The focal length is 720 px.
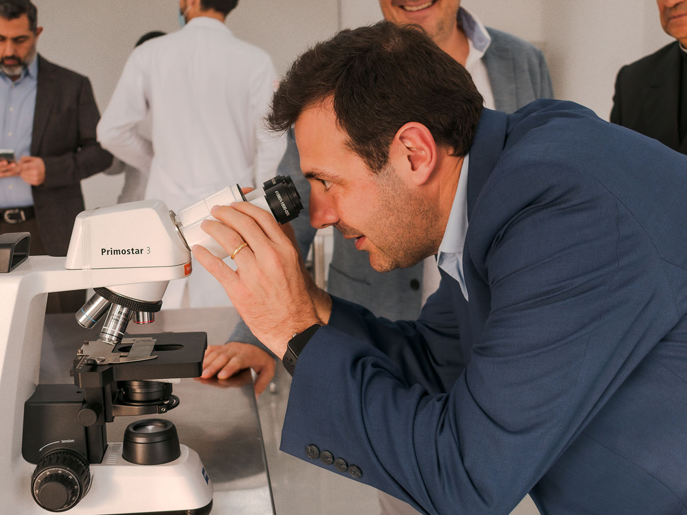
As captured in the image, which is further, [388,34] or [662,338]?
[388,34]

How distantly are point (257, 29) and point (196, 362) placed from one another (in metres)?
5.74

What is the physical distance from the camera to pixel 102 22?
6.12 metres

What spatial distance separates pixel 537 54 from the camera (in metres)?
2.21

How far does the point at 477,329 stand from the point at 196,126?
240cm

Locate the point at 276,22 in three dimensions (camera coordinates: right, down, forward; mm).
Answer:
(-580, -2027, 6278)

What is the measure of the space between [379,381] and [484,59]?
1.50 m

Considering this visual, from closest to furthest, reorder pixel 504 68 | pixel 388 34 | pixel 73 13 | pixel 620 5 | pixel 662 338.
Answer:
1. pixel 662 338
2. pixel 388 34
3. pixel 504 68
4. pixel 620 5
5. pixel 73 13

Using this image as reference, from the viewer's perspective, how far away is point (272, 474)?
2.70m

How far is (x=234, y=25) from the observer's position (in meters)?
6.24

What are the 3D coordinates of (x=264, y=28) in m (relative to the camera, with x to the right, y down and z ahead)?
(-0.68, -1.98, 6.26)

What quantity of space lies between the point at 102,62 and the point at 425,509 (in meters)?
6.05

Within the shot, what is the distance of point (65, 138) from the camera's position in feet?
11.3

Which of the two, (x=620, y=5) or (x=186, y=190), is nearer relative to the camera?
(x=186, y=190)

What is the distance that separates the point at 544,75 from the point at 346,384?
5.40ft

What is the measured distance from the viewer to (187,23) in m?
3.24

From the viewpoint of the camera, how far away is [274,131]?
1207 mm

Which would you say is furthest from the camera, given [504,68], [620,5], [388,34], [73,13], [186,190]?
[73,13]

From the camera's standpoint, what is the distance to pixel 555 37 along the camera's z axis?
250 inches

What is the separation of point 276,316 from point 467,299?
35cm

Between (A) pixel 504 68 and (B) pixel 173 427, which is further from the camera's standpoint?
(A) pixel 504 68

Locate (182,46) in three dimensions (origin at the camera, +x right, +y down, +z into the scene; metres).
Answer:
(-0.69, -0.91, 3.13)

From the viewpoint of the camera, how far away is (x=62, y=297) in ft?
9.80
